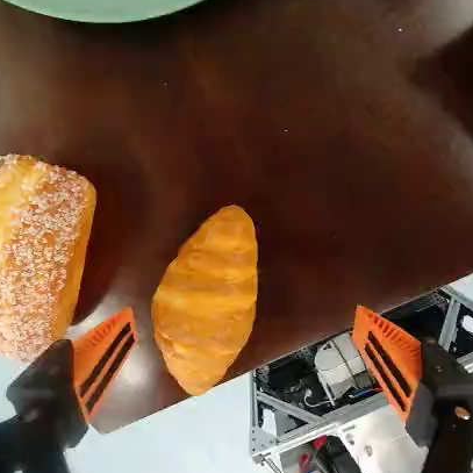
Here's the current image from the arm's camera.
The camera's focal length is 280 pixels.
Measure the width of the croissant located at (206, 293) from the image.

6.4 cm

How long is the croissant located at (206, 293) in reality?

10.1 cm

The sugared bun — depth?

13.7 cm

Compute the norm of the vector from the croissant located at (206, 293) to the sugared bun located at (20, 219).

10.1 cm

